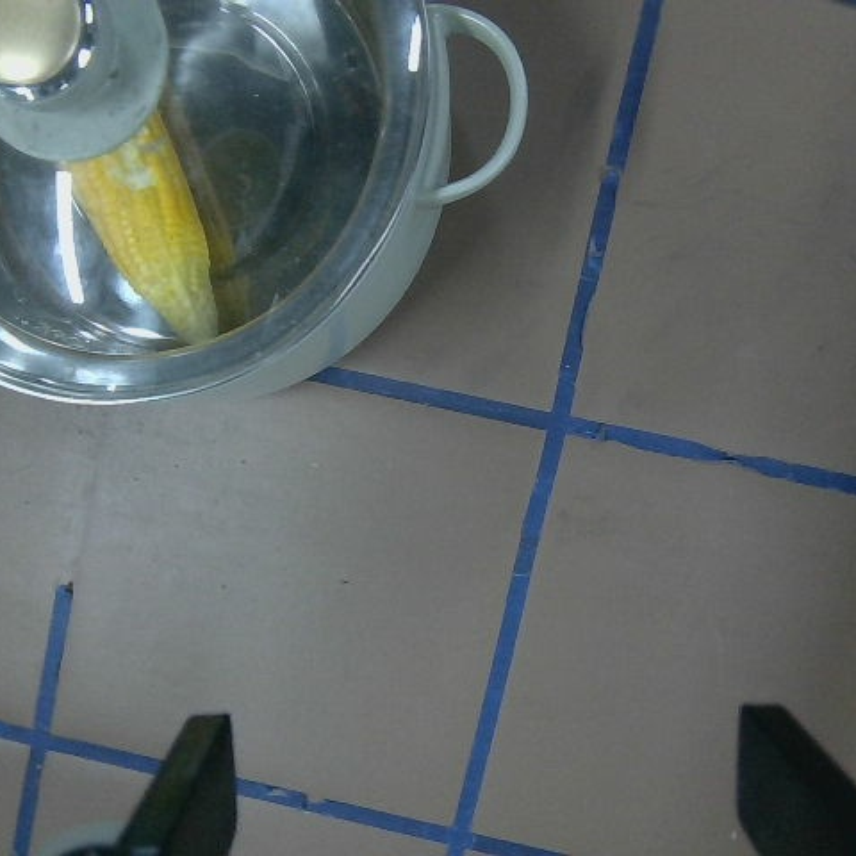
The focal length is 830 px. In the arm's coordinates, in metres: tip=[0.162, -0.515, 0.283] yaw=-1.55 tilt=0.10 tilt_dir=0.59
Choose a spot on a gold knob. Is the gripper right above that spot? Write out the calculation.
Gold knob: at (20, 43)
Where the gripper would land: (472, 521)
Gap right in the image ≈ -0.129 m
Gap up in the image ≈ 0.172 m
Image right, in the arm's axes = (cos(yaw), sin(yaw)) = (cos(-1.55), sin(-1.55)) = (0.021, -1.000)
Image up, in the arm's axes = (-sin(yaw), cos(yaw)) = (1.000, 0.021)
Move = gap right × image right + gap up × image up = -0.129 × (0.021, -1.000) + 0.172 × (1.000, 0.021) = (0.169, 0.133) m
New position = tip + move = (0.162, -0.515) + (0.169, 0.133) = (0.331, -0.382) m
Distance to move = √(0.169² + 0.133²) = 0.215 m
Lined up (within 0.02 m)? 0.215 ≥ 0.02, so no
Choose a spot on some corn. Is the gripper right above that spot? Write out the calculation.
Corn: at (132, 191)
Where the gripper would land: (472, 521)
Gap right in the image ≈ -0.139 m
Gap up in the image ≈ 0.155 m
Image right, in the arm's axes = (cos(yaw), sin(yaw)) = (cos(-1.55), sin(-1.55)) = (0.021, -1.000)
Image up, in the arm's axes = (-sin(yaw), cos(yaw)) = (1.000, 0.021)
Move = gap right × image right + gap up × image up = -0.139 × (0.021, -1.000) + 0.155 × (1.000, 0.021) = (0.152, 0.142) m
New position = tip + move = (0.162, -0.515) + (0.152, 0.142) = (0.314, -0.373) m
Distance to move = √(0.152² + 0.142²) = 0.208 m
Lined up (within 0.02 m)? 0.208 ≥ 0.02, so no
